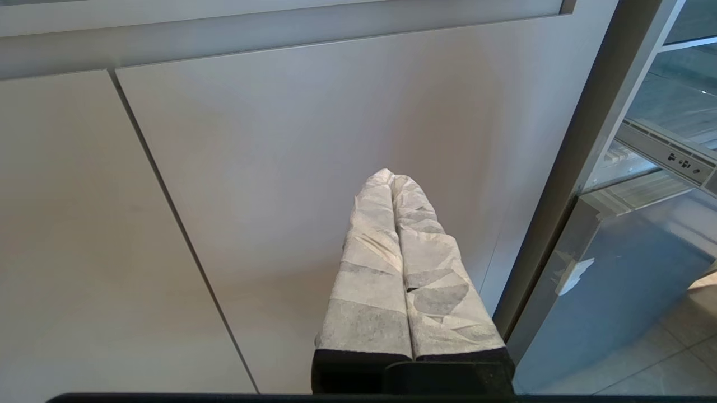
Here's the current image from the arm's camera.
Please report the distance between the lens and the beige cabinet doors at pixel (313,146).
37.2 centimetres
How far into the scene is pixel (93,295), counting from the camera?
40.5 centimetres
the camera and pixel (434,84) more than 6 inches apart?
yes
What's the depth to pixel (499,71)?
38.6 centimetres
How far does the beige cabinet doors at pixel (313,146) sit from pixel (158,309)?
29.1 centimetres
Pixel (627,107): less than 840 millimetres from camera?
yes
